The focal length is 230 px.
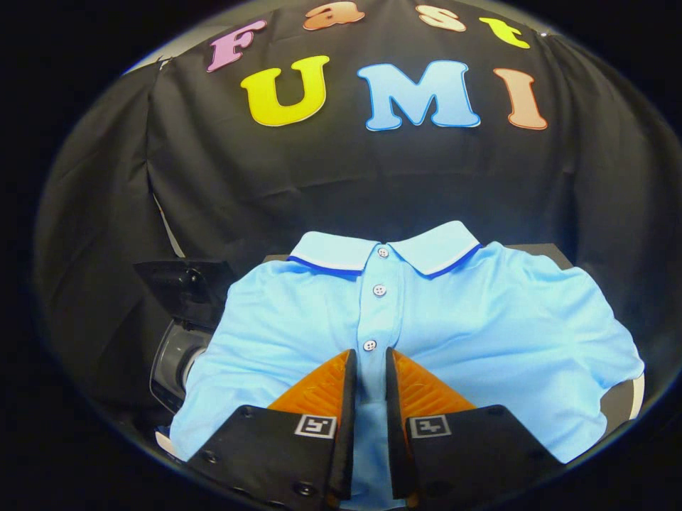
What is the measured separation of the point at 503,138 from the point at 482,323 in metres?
0.731

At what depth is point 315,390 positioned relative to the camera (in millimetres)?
91

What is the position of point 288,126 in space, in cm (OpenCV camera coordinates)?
(-19.8, -49.8, 66.3)

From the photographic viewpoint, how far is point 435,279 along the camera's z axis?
7.34 inches

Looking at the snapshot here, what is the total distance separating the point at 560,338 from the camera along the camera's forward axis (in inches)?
4.05

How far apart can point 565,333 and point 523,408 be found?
80mm

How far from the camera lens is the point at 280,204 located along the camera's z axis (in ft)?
2.679

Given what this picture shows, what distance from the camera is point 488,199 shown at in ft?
2.143

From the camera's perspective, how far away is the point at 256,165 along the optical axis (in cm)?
73.8

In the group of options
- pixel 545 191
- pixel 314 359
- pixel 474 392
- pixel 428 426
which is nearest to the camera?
pixel 428 426

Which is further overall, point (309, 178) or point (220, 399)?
point (309, 178)

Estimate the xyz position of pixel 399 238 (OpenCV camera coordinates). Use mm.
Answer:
(212, -71, 830)

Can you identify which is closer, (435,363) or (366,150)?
(435,363)

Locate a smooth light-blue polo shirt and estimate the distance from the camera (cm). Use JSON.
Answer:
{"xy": [483, 319], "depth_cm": 14.4}

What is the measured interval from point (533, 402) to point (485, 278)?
5.08 inches

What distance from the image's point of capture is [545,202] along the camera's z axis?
57.9 centimetres

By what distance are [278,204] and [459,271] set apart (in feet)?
2.460

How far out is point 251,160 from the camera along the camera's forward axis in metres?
0.729
